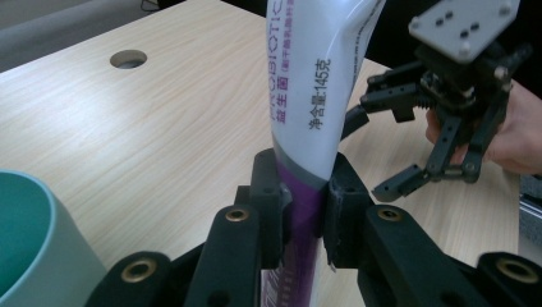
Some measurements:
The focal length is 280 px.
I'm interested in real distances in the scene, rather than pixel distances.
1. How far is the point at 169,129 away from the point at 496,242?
Around 0.362 m.
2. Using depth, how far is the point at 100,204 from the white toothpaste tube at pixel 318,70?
Looks like 0.258 m.
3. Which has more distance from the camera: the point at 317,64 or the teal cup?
The teal cup is the more distant one.
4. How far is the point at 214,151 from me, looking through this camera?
0.307 m, roughly.
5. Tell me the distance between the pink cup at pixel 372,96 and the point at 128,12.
This image doesn't seem to have a pink cup in it.
